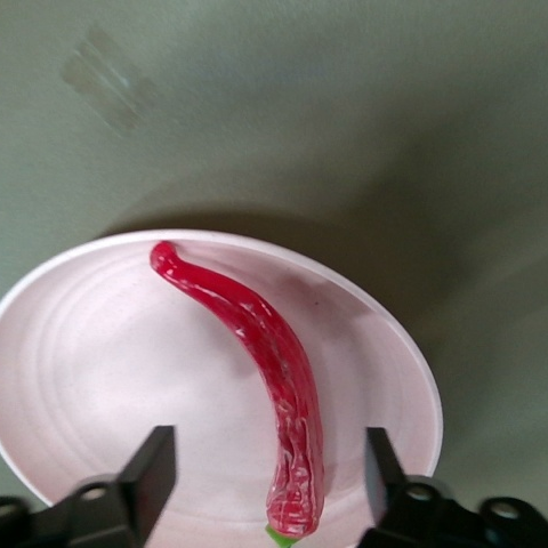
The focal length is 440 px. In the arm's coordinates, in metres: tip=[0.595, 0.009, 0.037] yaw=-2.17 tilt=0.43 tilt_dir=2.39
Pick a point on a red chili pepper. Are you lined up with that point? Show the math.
Red chili pepper: at (296, 497)
Spot straight below the gripper: (274, 417)
Gap right in the picture ≈ 0.008 m
Gap up in the picture ≈ -0.047 m
Picture right, in the arm's axes = (cos(yaw), sin(yaw)) = (cos(-2.17), sin(-2.17)) = (-0.564, -0.826)
Picture up, in the arm's axes = (-sin(yaw), cos(yaw)) = (0.826, -0.564)
Move = gap right · picture right + gap up · picture up = 0.008 · (-0.564, -0.826) + (-0.047) · (0.826, -0.564) = (-0.043, 0.020) m
Target = tip + move = (0.595, 0.009) + (-0.043, 0.020) = (0.552, 0.029) m
Distance to move = √((-0.043)² + 0.020²) = 0.047 m
Lined up (within 0.02 m)? 0.047 ≥ 0.02, so no
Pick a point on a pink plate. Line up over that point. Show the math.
Pink plate: at (95, 354)
Spot straight below the gripper: (274, 417)
Gap right in the picture ≈ -0.080 m
Gap up in the picture ≈ 0.014 m
Picture right, in the arm's axes = (cos(yaw), sin(yaw)) = (cos(-2.17), sin(-2.17)) = (-0.564, -0.826)
Picture up, in the arm's axes = (-sin(yaw), cos(yaw)) = (0.826, -0.564)
Move = gap right · picture right + gap up · picture up = -0.080 · (-0.564, -0.826) + 0.014 · (0.826, -0.564) = (0.057, 0.058) m
Target = tip + move = (0.595, 0.009) + (0.057, 0.058) = (0.652, 0.067) m
Distance to move = √(0.057² + 0.058²) = 0.081 m
Lined up before moving (within 0.02 m)? 0.081 ≥ 0.02, so no
